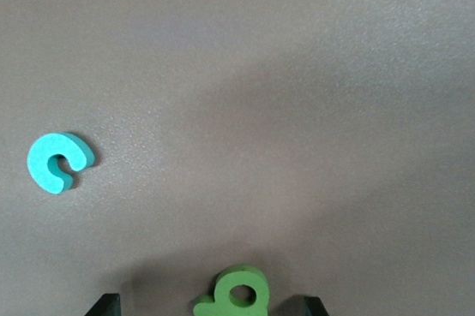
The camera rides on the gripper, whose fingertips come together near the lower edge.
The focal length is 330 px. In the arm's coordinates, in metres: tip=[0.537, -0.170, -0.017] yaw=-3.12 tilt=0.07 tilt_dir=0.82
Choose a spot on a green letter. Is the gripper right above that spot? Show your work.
Green letter: pixel (234, 297)
Spot straight below the gripper: (211, 314)
Gap right in the picture ≈ 0.012 m
Gap up in the picture ≈ 0.015 m
Picture right, in the arm's axes = (cos(yaw), sin(yaw)) = (cos(-3.12), sin(-3.12)) = (-1.000, -0.022)
Picture up, in the arm's axes = (-sin(yaw), cos(yaw)) = (0.022, -1.000)
Move = gap right * picture right + gap up * picture up = 0.012 * (-1.000, -0.022) + 0.015 * (0.022, -1.000) = (-0.012, -0.015) m
New position = tip + move = (0.537, -0.170) + (-0.012, -0.015) = (0.525, -0.185) m
Distance to move = sqrt((-0.012)^2 + (-0.015)^2) = 0.019 m
Lined up (within 0.02 m)? 0.019 < 0.02, so yes
